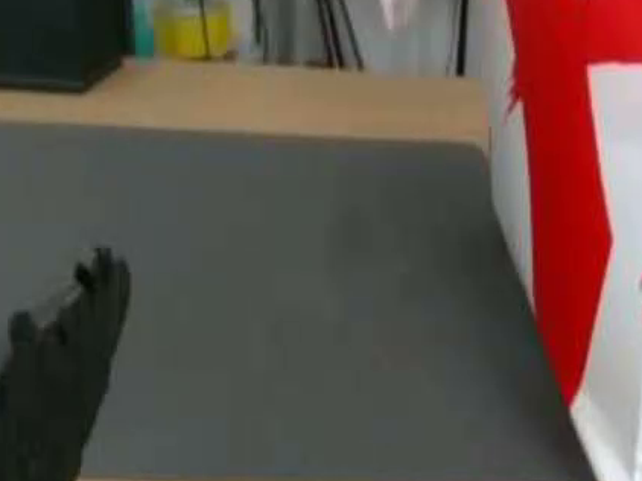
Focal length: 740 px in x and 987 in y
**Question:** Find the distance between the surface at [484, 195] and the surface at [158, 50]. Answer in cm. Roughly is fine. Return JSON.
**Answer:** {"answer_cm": 72}

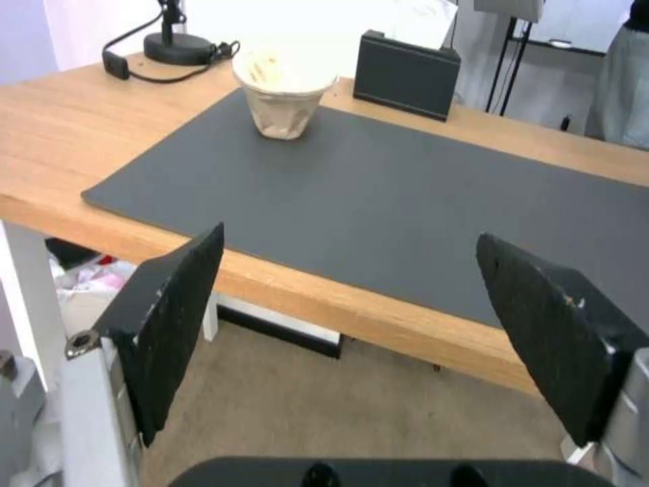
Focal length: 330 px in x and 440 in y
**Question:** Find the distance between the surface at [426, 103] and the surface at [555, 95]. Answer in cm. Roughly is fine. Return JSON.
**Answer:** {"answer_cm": 265}

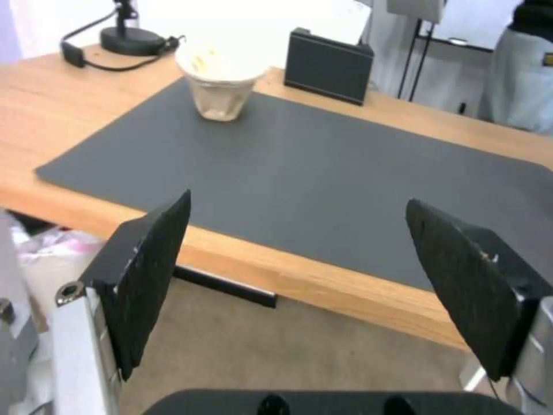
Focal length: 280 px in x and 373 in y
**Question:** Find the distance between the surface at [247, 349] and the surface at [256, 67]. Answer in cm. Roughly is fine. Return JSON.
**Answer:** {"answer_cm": 92}

